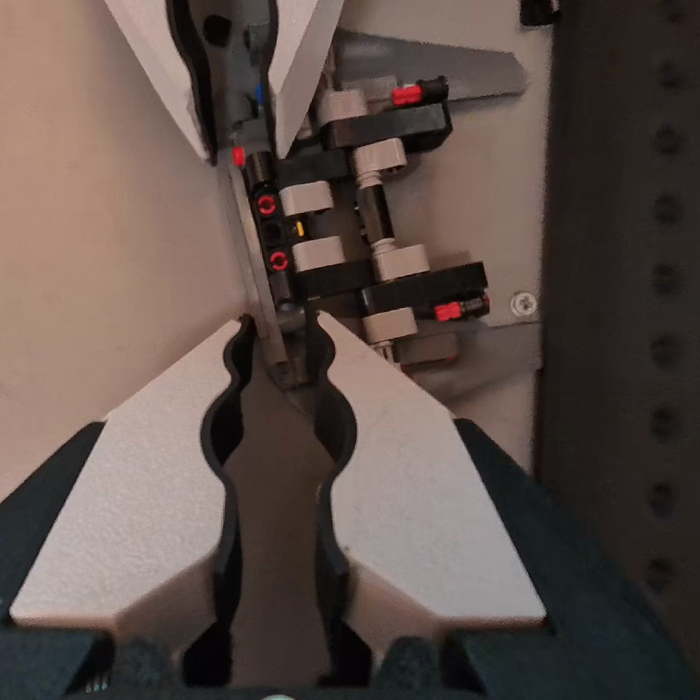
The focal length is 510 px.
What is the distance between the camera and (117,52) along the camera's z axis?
15.2cm

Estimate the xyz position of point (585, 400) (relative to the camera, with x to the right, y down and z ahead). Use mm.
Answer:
(69, 16, 168)

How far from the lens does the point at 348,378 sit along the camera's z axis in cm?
10.6

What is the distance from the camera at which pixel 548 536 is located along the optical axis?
0.250ft

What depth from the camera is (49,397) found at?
136 millimetres

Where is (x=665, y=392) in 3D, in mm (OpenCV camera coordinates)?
(91, 14, 168)

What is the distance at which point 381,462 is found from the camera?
0.282 ft

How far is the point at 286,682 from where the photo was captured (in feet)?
0.485

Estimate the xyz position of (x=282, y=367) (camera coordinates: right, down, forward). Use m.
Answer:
(-0.022, 0.006, 0.150)

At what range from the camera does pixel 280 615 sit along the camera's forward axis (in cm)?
14.9

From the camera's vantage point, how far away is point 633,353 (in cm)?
16.7

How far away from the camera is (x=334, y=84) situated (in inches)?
6.55
